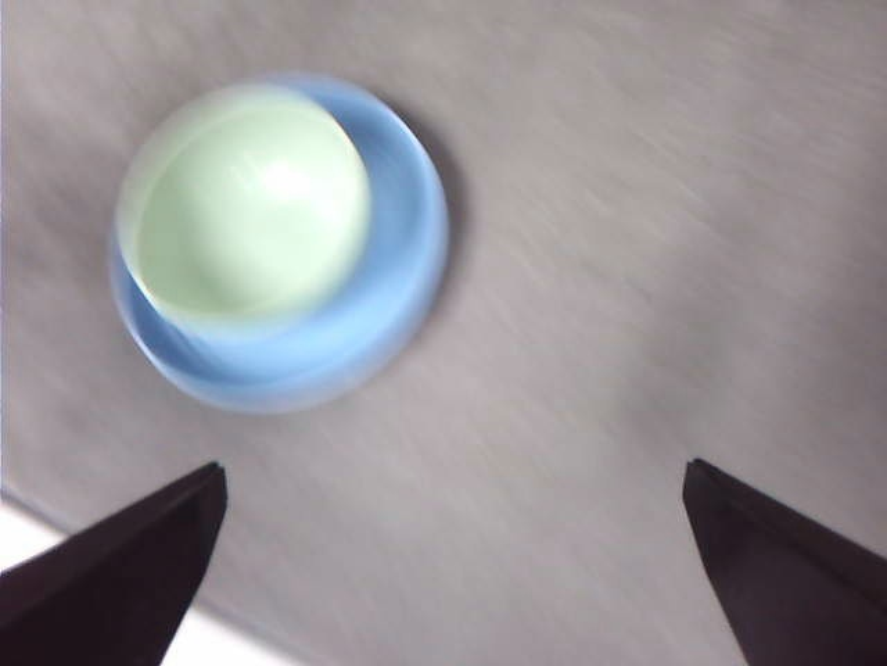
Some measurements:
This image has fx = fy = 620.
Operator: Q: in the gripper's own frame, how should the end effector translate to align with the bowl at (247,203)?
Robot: 13.0 cm left; 0.5 cm up
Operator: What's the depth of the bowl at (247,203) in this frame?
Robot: 39.3 cm
